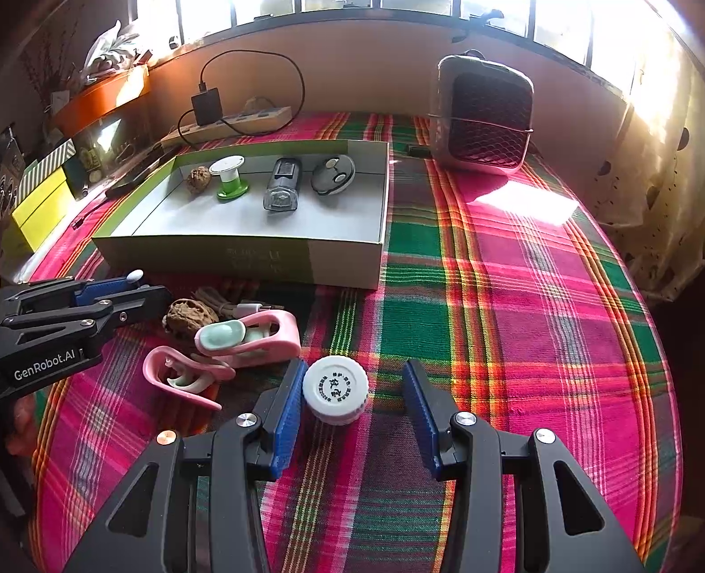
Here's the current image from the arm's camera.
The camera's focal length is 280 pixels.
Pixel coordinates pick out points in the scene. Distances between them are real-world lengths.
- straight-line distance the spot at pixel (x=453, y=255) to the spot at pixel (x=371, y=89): 41 cm.
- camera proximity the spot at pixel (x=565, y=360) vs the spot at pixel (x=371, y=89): The spot at pixel (x=565, y=360).
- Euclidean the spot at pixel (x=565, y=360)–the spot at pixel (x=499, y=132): 23 cm.
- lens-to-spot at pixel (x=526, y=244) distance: 19 cm.
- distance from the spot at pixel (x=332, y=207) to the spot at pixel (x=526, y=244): 16 cm.
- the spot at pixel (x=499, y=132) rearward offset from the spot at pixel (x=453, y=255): 4 cm.
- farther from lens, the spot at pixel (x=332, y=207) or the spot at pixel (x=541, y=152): The spot at pixel (x=541, y=152).
